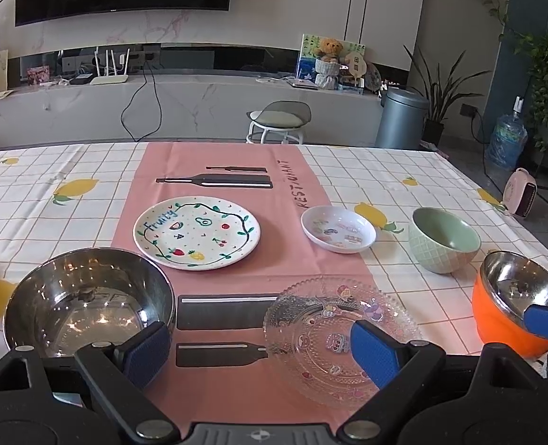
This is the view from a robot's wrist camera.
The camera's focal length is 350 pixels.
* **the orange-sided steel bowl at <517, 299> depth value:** 32 centimetres
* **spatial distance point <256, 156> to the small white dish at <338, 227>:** 25 centimetres
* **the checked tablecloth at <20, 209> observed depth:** 42 centimetres
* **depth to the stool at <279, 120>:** 159 centimetres
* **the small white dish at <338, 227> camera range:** 47 centimetres
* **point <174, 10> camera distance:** 165 centimetres
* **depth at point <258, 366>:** 28 centimetres
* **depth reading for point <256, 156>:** 65 centimetres
